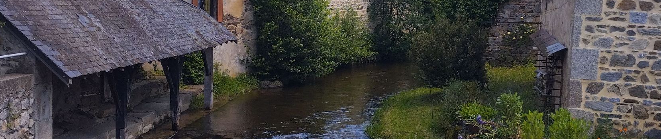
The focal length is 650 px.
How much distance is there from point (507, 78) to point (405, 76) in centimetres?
415

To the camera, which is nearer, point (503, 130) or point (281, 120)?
point (503, 130)

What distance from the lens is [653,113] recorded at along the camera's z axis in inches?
281

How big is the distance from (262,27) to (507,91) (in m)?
6.70

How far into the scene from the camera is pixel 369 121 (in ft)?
36.6

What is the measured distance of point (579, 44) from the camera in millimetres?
7257

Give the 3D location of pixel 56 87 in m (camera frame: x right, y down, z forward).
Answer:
(-3.78, 0.25, 8.92)

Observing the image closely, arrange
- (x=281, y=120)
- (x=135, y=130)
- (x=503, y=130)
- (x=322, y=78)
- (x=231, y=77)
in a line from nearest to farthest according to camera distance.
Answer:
(x=503, y=130) < (x=135, y=130) < (x=281, y=120) < (x=231, y=77) < (x=322, y=78)

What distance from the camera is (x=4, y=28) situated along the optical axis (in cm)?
647

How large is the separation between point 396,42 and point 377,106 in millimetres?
9240

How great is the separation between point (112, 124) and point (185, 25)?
2.11 metres

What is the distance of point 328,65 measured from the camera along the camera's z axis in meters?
16.6

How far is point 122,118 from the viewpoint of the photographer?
8.34 meters

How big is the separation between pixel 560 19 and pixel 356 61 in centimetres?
1196

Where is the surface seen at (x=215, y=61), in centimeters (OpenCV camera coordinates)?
(-253, -18, 1422)

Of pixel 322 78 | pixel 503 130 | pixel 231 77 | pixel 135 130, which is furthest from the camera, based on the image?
pixel 322 78

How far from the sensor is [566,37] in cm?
808

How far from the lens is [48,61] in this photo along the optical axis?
21.1 feet

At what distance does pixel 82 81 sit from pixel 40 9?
2.84 metres

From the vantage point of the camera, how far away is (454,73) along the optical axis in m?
11.7

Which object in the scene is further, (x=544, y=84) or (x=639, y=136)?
(x=544, y=84)

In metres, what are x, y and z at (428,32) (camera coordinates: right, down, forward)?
(2.27, -0.85, 14.91)
